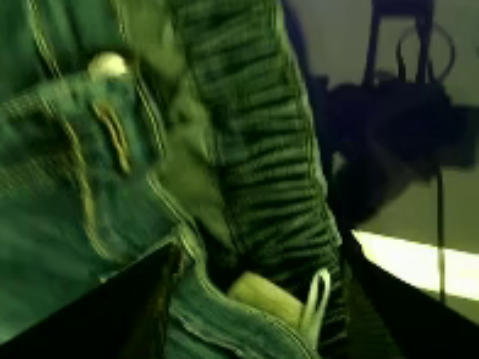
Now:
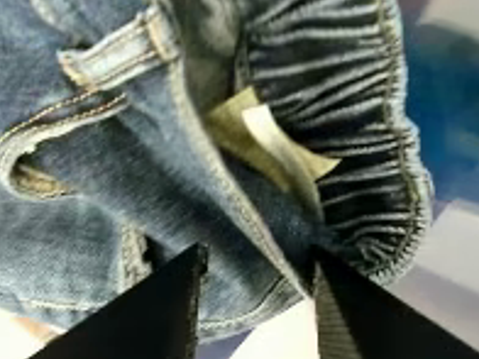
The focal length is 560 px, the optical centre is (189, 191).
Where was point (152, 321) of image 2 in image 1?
on the gripper
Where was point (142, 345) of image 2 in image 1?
on the gripper
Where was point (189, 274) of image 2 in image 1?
on the gripper
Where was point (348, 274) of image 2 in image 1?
on the gripper
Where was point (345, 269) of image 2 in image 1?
on the gripper
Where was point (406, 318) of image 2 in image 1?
on the gripper
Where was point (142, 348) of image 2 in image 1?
on the gripper
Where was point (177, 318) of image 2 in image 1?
on the gripper
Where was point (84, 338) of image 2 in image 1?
on the gripper
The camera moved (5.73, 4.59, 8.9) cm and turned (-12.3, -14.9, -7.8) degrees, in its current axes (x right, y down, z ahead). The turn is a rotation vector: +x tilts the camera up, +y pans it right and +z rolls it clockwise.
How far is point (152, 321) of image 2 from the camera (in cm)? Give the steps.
In image 1: it moves with the camera, so can't triangulate
Depth by eye ~ 11.6 cm
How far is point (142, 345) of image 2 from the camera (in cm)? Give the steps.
In image 1: it moves with the camera, so can't triangulate
Depth by eye ~ 10.6 cm
